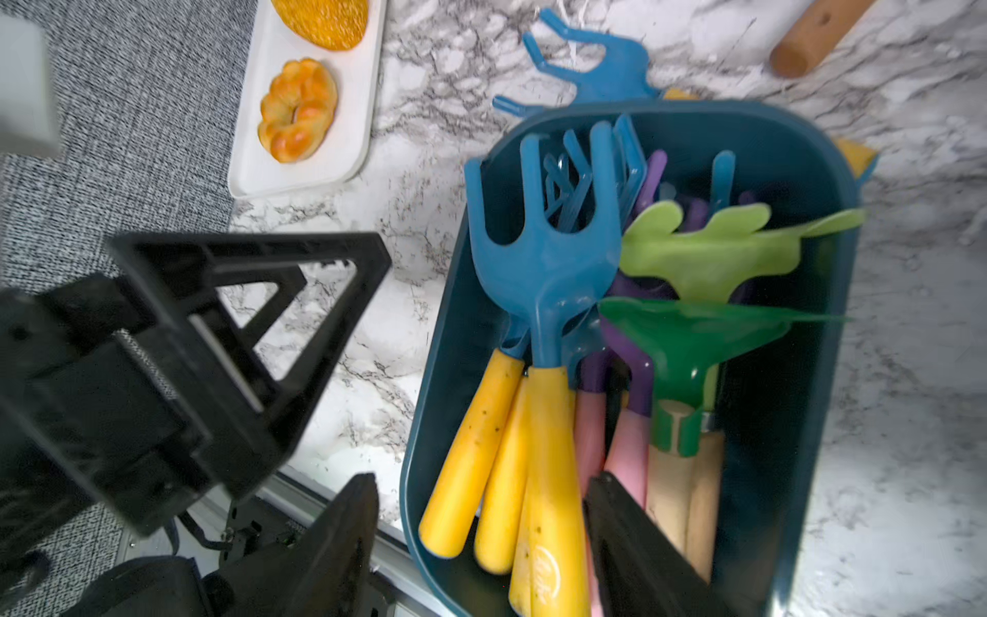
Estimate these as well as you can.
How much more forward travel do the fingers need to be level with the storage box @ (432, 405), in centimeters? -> 8.6 centimeters.
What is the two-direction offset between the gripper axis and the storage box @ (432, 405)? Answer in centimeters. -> Left by 2.8 centimeters / down by 4.8 centimeters.
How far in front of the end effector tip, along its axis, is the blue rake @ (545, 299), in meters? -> 0.076 meters.
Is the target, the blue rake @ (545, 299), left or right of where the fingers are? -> Right.
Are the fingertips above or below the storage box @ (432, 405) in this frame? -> Below.
